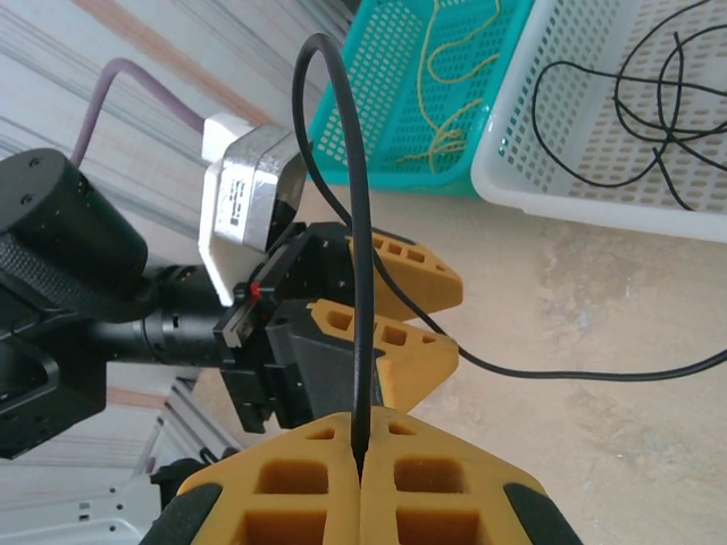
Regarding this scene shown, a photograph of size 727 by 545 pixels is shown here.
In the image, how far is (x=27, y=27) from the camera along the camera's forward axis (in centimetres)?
55.5

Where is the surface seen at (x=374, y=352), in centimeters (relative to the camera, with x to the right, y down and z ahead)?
(0.5, 3.1, 16.9)

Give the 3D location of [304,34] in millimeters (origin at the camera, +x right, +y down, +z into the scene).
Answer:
(-102, -430, 813)

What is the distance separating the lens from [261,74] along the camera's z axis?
0.78m

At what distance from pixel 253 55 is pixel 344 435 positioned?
80.6 cm

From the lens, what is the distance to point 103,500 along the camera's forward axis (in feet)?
1.40

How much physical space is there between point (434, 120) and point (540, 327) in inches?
12.12

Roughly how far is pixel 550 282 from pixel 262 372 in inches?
12.66

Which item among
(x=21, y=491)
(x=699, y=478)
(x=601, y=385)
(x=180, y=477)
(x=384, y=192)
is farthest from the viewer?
(x=21, y=491)

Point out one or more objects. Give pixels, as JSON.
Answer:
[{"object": "thin black cable", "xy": [362, 341]}]

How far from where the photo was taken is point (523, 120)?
396 mm

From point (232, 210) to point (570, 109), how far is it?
0.38m

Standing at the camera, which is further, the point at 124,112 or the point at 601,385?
the point at 124,112

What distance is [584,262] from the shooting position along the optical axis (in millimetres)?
408

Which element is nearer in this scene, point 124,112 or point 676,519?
point 676,519

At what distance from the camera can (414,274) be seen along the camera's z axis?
232 millimetres

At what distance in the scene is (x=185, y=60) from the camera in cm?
68.8

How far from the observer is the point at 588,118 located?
0.44m
